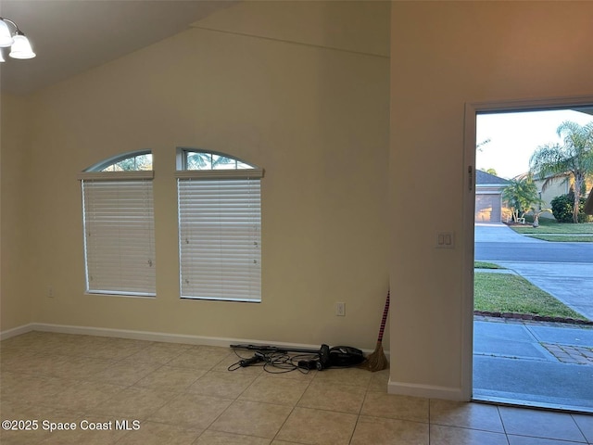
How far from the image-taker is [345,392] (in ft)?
9.08

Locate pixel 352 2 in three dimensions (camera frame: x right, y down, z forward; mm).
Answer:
(490, -1925, 3275)

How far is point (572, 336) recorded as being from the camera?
11.3 ft

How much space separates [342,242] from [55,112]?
134 inches

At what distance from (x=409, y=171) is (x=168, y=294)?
8.76ft

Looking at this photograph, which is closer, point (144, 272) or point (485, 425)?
point (485, 425)

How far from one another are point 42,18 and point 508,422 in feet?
14.8

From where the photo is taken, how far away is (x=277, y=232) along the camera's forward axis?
3.54 m

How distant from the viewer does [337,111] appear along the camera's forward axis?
3.35m

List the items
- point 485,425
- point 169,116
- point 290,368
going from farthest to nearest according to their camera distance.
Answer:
point 169,116 > point 290,368 > point 485,425

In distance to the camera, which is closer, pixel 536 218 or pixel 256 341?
pixel 536 218

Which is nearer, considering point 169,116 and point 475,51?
point 475,51

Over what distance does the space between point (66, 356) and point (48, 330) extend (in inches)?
38.2

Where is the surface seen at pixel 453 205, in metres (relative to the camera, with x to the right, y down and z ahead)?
(1.08, -0.12, 2.57)

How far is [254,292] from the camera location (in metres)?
3.67

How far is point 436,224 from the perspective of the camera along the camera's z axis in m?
2.61

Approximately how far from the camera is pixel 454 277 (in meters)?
2.60

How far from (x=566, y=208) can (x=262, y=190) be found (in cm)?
241

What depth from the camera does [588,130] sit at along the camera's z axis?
99.2 inches

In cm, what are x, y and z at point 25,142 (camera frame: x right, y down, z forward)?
(-299, -88, 413)

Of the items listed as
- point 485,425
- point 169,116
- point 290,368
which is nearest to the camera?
point 485,425

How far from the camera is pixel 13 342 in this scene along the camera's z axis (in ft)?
12.7

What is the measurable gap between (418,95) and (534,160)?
927 millimetres
